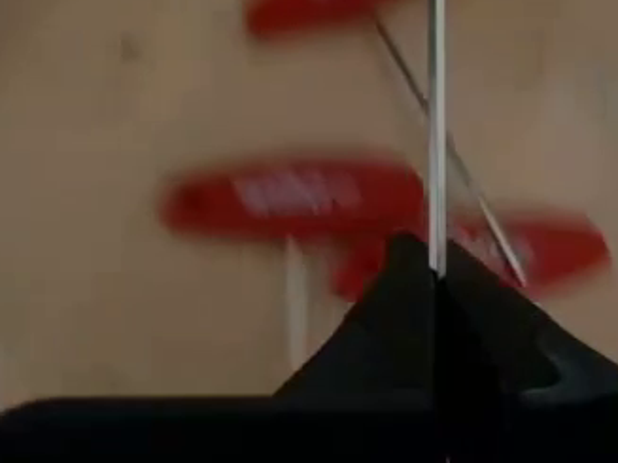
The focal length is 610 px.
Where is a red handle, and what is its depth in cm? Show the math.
Position in the image: (276, 197)
Edges: (161, 198), (420, 198)
Apparent size = 420 − 161 = 259 px
True size ≈ 8.4 cm
Distance = focal length × true size ÷ apparent size = 610 × 8.4 ÷ 259 = 19.8 cm
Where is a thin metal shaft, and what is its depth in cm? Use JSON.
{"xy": [382, 27], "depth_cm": 21.8}
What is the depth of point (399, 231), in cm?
18.3
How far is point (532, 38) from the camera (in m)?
0.21
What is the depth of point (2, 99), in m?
0.21
